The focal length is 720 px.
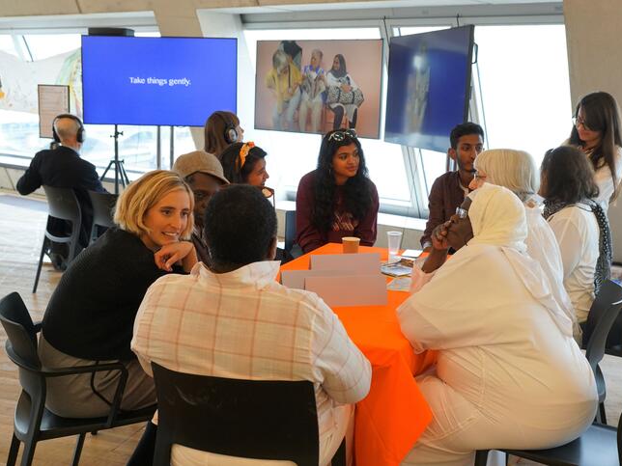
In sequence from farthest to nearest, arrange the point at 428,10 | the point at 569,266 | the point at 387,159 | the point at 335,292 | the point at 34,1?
the point at 34,1 → the point at 387,159 → the point at 428,10 → the point at 569,266 → the point at 335,292

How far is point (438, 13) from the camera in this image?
21.5 feet

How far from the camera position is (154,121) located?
675 centimetres

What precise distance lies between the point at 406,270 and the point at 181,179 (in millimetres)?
1152

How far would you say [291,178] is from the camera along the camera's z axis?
8.55 metres

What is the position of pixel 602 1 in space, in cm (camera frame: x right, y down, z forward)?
(194, -155, 481)

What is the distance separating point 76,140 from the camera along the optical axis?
20.0 ft

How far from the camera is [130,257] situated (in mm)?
2552

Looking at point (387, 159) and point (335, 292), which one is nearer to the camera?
point (335, 292)

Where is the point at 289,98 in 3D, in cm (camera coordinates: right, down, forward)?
(-22, -134, 723)

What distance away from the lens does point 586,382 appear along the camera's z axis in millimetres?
2360

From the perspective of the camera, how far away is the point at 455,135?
14.5 feet

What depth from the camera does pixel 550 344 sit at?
231 centimetres

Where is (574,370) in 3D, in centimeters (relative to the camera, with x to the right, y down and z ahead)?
(85, 45, 234)

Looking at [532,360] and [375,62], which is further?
[375,62]

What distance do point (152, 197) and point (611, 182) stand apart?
8.85 ft

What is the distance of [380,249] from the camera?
3958 mm

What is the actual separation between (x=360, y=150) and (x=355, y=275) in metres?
1.69

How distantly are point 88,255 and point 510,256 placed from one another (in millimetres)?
1469

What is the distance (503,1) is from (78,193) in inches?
152

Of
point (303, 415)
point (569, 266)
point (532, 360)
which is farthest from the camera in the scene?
point (569, 266)

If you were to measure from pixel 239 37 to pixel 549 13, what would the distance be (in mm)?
3415

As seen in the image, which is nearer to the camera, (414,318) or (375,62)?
(414,318)
